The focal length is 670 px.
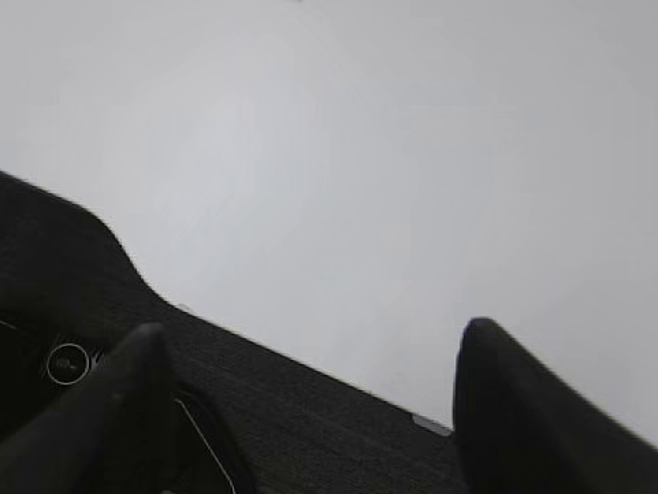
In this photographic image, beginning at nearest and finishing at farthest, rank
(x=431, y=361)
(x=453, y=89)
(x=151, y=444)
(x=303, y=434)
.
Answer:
1. (x=151, y=444)
2. (x=431, y=361)
3. (x=453, y=89)
4. (x=303, y=434)

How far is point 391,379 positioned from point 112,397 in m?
0.211

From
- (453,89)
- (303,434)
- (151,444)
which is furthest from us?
(303,434)

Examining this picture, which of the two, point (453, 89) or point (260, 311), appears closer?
point (260, 311)

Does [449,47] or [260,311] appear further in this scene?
[449,47]

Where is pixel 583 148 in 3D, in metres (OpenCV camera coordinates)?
(0.119, -0.046, 0.316)

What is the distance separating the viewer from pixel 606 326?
0.983 ft

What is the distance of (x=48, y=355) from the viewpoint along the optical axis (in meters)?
0.814

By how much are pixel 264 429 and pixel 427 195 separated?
2.424 ft

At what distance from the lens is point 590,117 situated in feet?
1.048

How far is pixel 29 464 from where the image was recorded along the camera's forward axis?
0.252 ft

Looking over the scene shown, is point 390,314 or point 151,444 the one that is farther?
point 390,314

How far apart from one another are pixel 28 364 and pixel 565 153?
71.2cm

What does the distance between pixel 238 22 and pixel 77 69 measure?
3.09 inches

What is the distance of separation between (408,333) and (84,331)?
2.605 feet

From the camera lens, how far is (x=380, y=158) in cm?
31.1

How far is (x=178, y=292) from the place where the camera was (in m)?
0.294

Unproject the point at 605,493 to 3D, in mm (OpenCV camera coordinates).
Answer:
(29, 25, 71)

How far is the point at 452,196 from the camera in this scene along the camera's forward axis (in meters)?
0.308

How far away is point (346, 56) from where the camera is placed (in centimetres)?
32.0

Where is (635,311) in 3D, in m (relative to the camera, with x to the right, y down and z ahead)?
(0.136, 0.028, 0.302)

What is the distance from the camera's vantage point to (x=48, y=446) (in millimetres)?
80

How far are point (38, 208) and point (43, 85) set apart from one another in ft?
2.507
